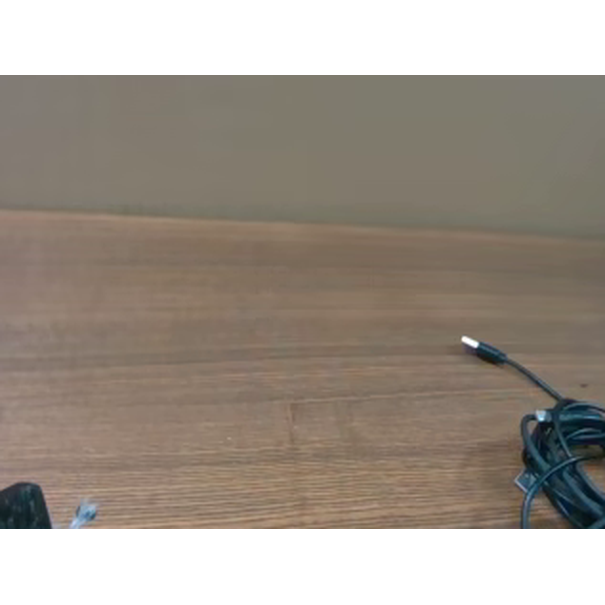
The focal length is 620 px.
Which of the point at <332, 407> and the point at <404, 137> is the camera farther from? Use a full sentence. Comparing the point at <404, 137> and the point at <332, 407>, the more distant object is the point at <404, 137>.
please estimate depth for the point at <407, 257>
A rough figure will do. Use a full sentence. Seen from the camera, the point at <407, 257> lies at a depth of 23 inches.
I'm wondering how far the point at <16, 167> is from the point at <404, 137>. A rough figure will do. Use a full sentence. The 3D distance between the point at <404, 137> and the point at <16, 167> comes to 14 inches.
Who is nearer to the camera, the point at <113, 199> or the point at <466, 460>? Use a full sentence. Looking at the point at <113, 199> and the point at <466, 460>, what sits nearer the lens is the point at <466, 460>.
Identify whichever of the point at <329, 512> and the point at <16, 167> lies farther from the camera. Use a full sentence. Seen from the camera, of the point at <329, 512> and the point at <16, 167> the further one is the point at <16, 167>.
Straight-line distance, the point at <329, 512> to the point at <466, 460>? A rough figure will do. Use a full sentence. The actual distance between the point at <329, 512> and the point at <466, 460> is close to 4 inches.
